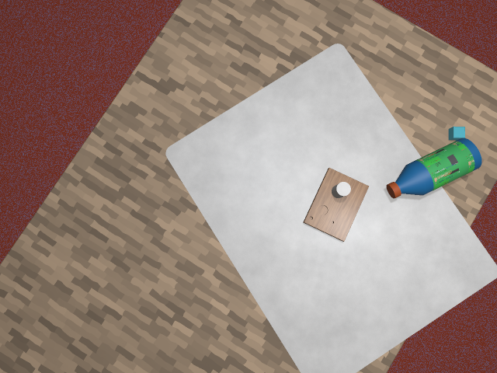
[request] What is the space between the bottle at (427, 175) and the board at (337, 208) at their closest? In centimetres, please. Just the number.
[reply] 3.2
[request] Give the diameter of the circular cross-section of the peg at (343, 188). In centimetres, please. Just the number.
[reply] 2.6
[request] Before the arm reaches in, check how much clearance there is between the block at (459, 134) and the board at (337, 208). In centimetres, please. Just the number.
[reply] 19.3
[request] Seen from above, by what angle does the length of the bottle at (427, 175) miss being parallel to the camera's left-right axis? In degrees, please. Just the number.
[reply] 26
